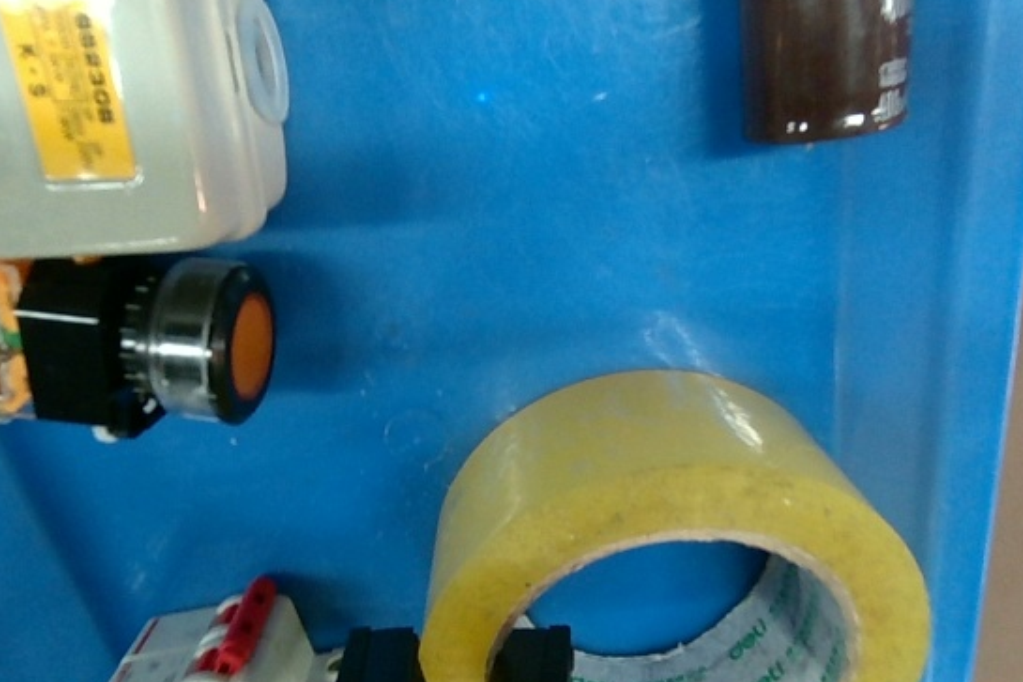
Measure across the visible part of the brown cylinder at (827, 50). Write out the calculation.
Actual size ≈ 2.8 cm
Endpoints: (744, 50), (909, 50)
Size in pixels = 909 - 744 = 165 px
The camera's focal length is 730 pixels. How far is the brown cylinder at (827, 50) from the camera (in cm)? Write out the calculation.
Distance = focal length · actual size / size in pixels = 730 · 2.8 / 165 = 12.4 cm
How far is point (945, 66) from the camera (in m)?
0.131
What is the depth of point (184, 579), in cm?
20.8
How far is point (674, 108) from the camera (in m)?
0.154
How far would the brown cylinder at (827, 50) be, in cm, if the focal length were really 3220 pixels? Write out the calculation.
Distance = focal length · actual size / size in pixels = 3220 · 2.8 / 165 = 54.6 cm
